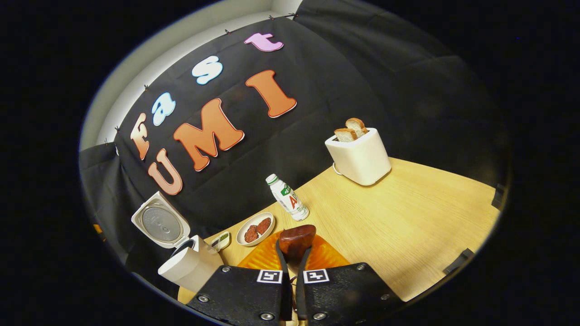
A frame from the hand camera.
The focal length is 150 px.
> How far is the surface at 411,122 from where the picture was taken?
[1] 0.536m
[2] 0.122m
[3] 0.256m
1
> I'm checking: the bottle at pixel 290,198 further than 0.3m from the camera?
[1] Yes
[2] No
1
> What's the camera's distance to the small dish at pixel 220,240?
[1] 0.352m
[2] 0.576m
2
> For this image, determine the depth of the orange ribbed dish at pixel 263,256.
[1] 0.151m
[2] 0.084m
2
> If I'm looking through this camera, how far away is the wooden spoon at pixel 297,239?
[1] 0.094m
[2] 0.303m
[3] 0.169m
1
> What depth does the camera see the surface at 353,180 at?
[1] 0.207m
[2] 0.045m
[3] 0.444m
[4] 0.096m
3
